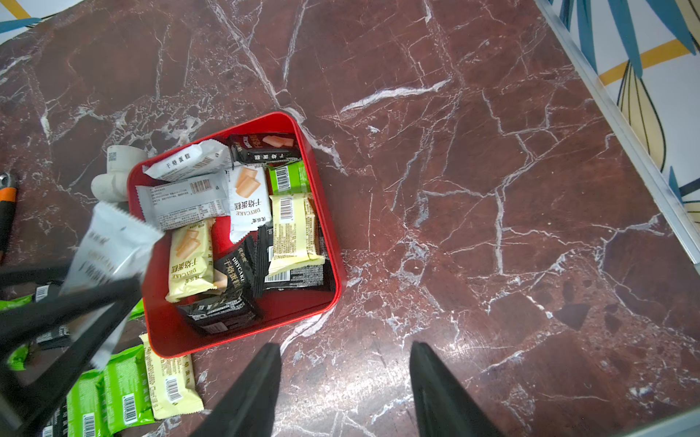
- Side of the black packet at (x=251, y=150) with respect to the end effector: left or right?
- Left.
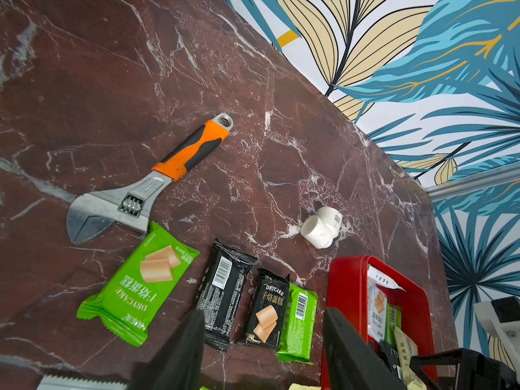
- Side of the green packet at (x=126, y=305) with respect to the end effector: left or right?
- Left.
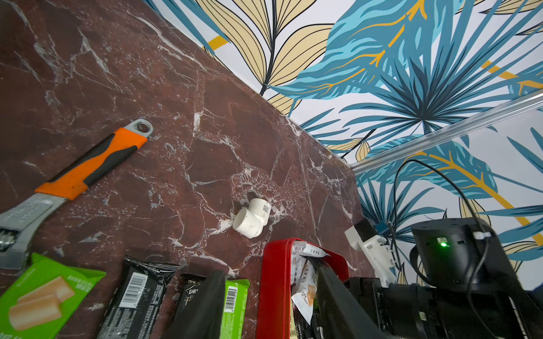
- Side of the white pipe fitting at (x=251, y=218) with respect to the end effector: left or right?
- Left.
